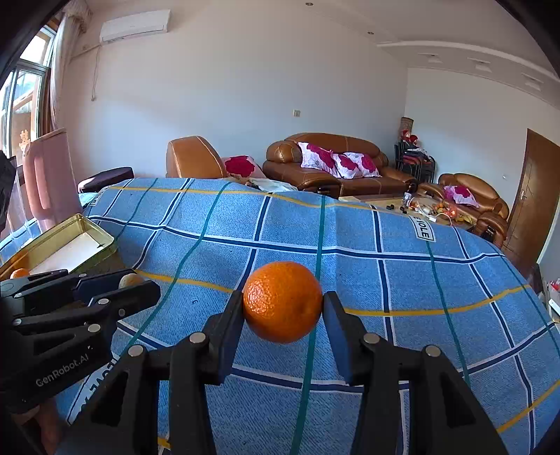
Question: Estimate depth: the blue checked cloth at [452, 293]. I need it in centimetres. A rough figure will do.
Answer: It's roughly 20 cm from the lens.

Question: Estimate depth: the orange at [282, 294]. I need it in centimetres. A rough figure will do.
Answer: It's roughly 10 cm from the lens.

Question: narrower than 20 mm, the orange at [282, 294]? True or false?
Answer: false

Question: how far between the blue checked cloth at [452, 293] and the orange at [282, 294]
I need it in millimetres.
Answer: My estimate is 234 mm.

